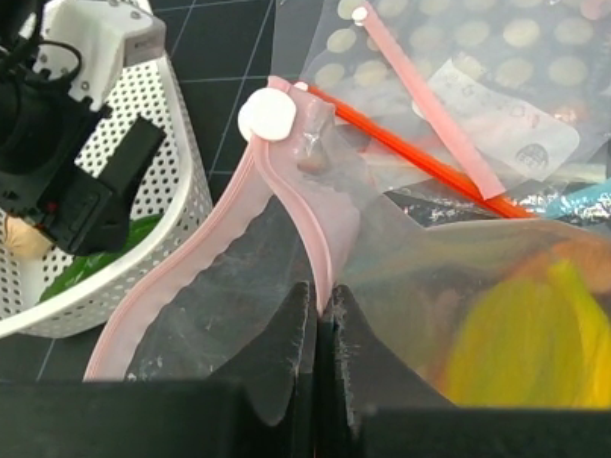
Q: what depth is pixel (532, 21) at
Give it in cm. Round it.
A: The camera is 48 centimetres from pixel (532, 21).
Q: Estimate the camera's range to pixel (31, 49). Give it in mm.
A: About 324 millimetres.
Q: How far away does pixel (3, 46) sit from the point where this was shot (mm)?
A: Looks like 309 millimetres.
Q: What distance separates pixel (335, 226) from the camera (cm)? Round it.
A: Close to 15 centimetres.
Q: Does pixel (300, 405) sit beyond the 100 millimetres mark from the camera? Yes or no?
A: No
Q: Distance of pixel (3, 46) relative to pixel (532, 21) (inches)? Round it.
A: ~15 inches
